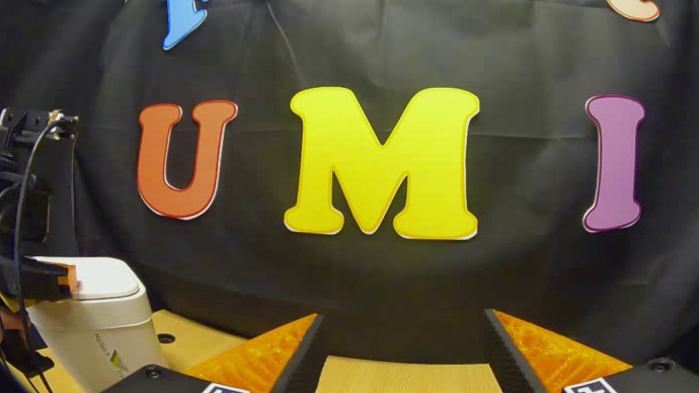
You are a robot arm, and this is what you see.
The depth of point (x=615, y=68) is 18.1 inches.
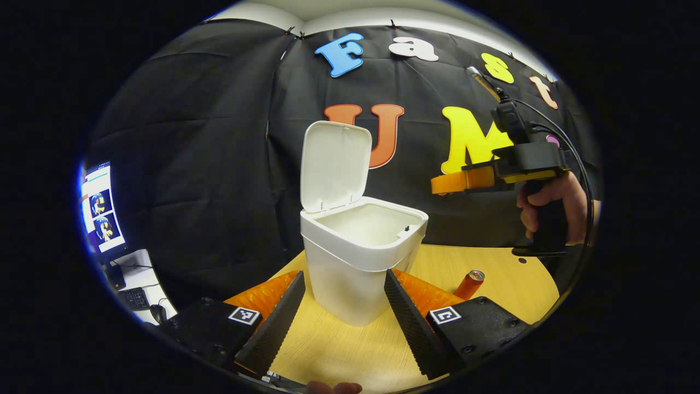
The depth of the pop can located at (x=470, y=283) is 12.9 inches.
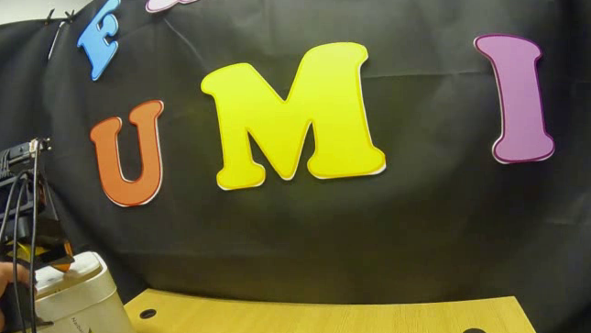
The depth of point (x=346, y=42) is 21.0 inches.
